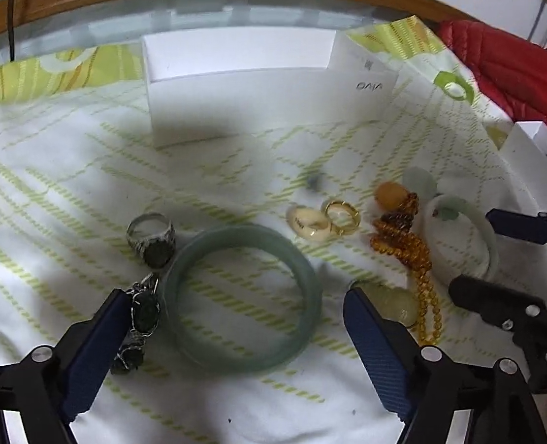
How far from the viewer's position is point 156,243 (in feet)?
0.42

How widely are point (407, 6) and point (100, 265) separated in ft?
1.57

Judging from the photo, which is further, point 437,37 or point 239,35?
point 437,37

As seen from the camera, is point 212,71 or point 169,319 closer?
point 169,319

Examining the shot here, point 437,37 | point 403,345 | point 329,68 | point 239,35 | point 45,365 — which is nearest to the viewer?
point 45,365

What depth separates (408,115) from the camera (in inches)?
10.09

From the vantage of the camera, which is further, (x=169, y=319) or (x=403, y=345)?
(x=169, y=319)

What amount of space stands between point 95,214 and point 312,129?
0.16 m

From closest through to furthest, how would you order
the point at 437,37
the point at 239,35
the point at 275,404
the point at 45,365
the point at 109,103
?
the point at 45,365
the point at 275,404
the point at 109,103
the point at 239,35
the point at 437,37

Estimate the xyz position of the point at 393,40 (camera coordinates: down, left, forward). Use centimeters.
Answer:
(-24.7, -17.4, 34.2)

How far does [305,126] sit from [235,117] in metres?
0.06

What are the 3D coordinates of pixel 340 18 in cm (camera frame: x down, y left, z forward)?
(-27.4, -10.0, 34.0)

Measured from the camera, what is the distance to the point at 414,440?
0.150 ft

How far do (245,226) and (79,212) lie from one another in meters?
0.09

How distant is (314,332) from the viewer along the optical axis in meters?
0.13

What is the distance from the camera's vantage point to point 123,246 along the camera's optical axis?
13.5cm

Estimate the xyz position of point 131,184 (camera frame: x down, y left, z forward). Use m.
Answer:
(-0.021, 0.081, 0.158)

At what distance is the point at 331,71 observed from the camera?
18.1cm

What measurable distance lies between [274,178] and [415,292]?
0.340 feet

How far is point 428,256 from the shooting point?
5.81 inches

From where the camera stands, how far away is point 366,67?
23.1 cm

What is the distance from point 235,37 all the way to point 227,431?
0.888 ft

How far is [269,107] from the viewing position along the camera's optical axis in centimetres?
18.6
